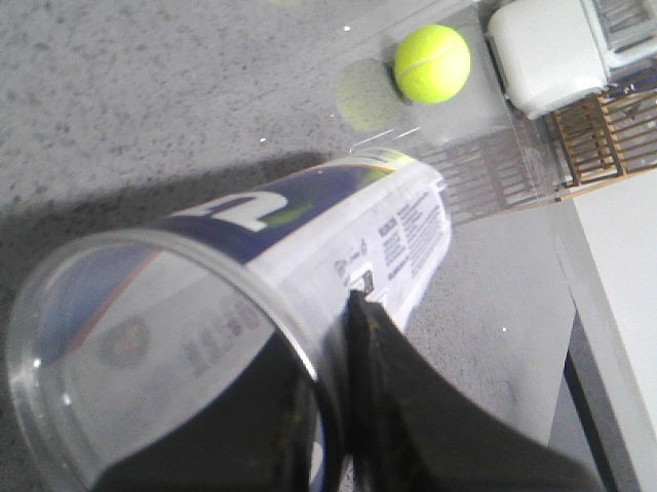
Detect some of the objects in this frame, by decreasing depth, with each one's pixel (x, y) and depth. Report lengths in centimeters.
1. white plastic device: [551, 54]; 82.9 cm
2. yellow tennis ball: [432, 63]; 42.2 cm
3. clear plastic container: [115, 344]; 15.0 cm

